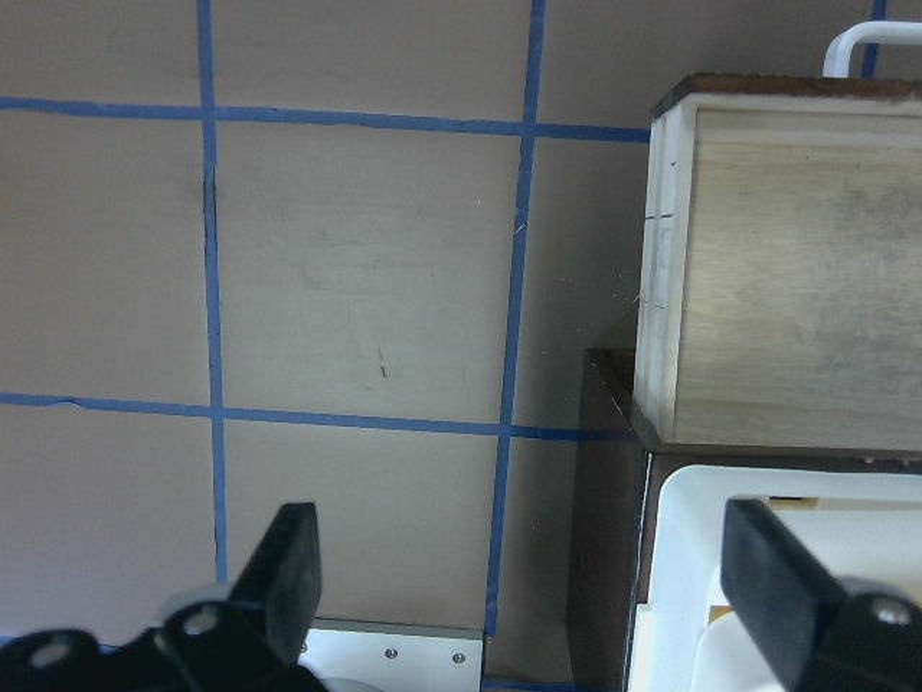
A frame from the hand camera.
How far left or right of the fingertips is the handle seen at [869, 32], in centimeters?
18.4 to the right
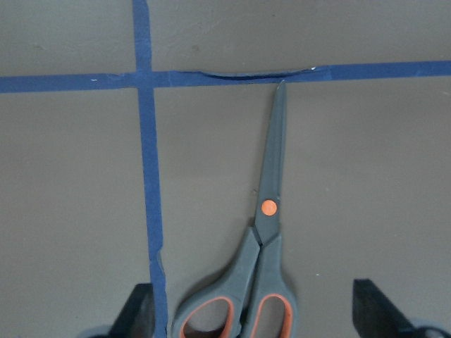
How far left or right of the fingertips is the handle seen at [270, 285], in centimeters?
1.6 to the right
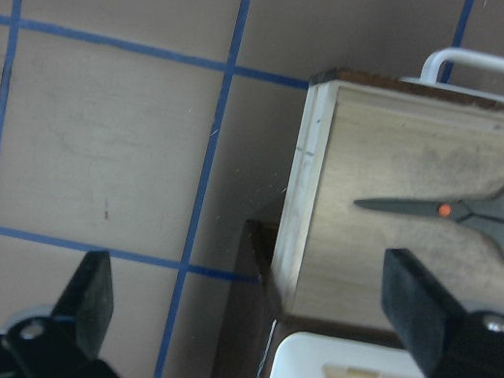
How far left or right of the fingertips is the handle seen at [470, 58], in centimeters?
18.7 to the right
